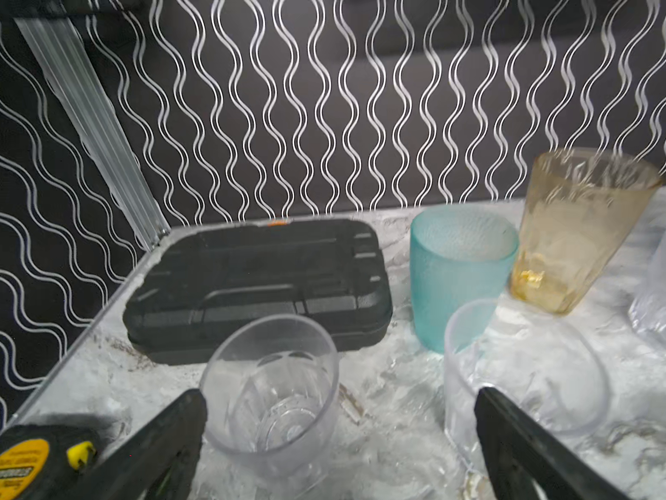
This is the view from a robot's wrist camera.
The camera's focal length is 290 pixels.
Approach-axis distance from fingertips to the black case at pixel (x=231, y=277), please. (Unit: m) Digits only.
0.168
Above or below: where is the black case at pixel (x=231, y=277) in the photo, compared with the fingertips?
above
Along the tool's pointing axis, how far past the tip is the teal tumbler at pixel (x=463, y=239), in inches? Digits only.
6.5
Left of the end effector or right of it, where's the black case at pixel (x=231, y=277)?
left
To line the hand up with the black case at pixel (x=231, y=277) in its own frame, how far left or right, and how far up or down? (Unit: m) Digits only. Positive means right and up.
[-0.107, -0.065]
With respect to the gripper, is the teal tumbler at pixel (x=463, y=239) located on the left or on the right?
right
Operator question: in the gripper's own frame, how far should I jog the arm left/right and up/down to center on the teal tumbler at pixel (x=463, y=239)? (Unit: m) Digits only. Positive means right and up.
[0.108, -0.026]
